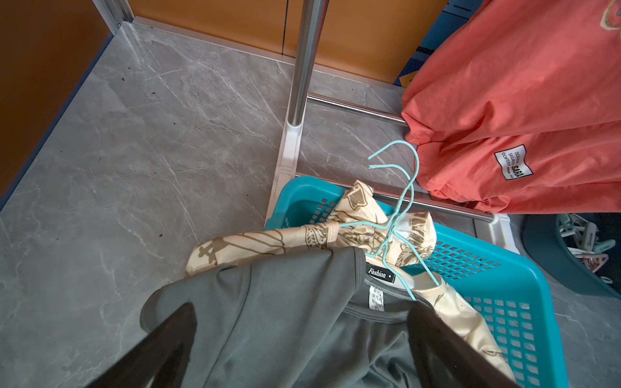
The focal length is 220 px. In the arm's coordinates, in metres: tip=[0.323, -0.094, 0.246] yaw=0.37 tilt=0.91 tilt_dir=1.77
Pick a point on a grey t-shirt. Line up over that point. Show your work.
Grey t-shirt: at (285, 319)
Going straight down, the gripper lands at: (277, 303)
Gap right in the image ≈ 0.008 m
Gap up in the image ≈ -0.013 m
Image right, in the arm's axes = (cos(yaw), sin(yaw)) = (cos(0.37), sin(0.37)) = (0.932, 0.362)
Image up, in the arm's axes = (-sin(yaw), cos(yaw)) = (-0.362, 0.932)
Move = gap right * image right + gap up * image up = 0.008 * (0.932, 0.362) + (-0.013) * (-0.362, 0.932) = (0.012, -0.009) m
New position = tip + move = (0.323, -0.094) + (0.012, -0.009) = (0.335, -0.103) m
Distance to move = sqrt(0.012^2 + (-0.009)^2) = 0.015 m
Lined up already (within 0.02 m)? 0.015 < 0.02, so yes
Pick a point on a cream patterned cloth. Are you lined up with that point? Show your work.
Cream patterned cloth: at (363, 208)
Going straight down, the gripper lands at: (277, 303)
Gap right in the image ≈ 0.092 m
Gap up in the image ≈ 0.091 m
Image right, in the arm's axes = (cos(yaw), sin(yaw)) = (cos(0.37), sin(0.37)) = (0.932, 0.362)
Image up, in the arm's axes = (-sin(yaw), cos(yaw)) = (-0.362, 0.932)
Move = gap right * image right + gap up * image up = 0.092 * (0.932, 0.362) + 0.091 * (-0.362, 0.932) = (0.053, 0.118) m
New position = tip + move = (0.323, -0.094) + (0.053, 0.118) = (0.376, 0.024) m
Distance to move = sqrt(0.053^2 + 0.118^2) = 0.129 m
Lined up (within 0.02 m)? 0.129 >= 0.02, so no
